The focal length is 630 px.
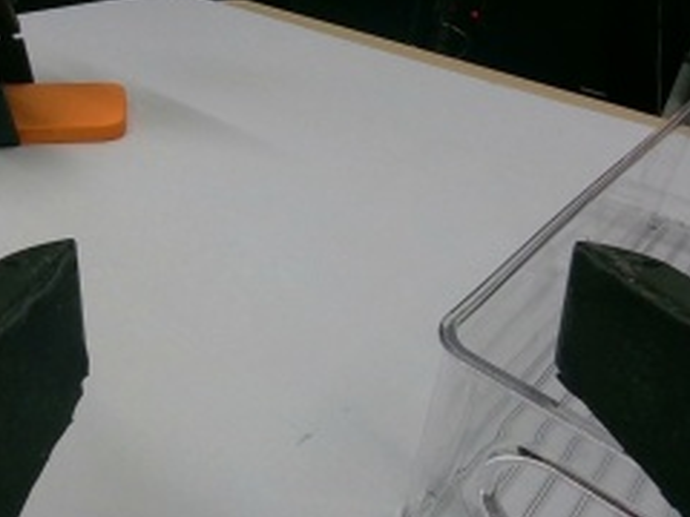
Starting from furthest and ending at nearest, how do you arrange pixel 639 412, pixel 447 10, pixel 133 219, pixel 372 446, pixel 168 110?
pixel 447 10 > pixel 168 110 > pixel 133 219 > pixel 372 446 > pixel 639 412

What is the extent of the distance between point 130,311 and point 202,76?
28.2 cm

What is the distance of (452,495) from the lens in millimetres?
168

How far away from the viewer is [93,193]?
12.39 inches

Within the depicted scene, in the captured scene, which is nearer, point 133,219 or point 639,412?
point 639,412

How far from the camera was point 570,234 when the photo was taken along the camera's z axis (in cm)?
20.4

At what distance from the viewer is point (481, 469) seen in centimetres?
14.9

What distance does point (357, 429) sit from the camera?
21.3 centimetres

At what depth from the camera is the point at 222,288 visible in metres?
0.26

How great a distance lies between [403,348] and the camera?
0.25 m

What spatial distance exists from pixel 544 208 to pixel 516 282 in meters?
0.20

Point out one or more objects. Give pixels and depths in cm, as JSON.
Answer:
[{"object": "case", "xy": [50, 110], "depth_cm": 36.8}]

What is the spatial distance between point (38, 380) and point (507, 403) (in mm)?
99

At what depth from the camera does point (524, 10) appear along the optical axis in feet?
6.42

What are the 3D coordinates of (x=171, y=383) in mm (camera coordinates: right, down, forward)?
(-62, 44, 218)

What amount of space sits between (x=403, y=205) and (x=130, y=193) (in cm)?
14.6

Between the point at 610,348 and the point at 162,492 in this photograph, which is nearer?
the point at 610,348

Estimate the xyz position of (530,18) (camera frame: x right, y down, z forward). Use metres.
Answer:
(0.559, -0.735, 1.954)
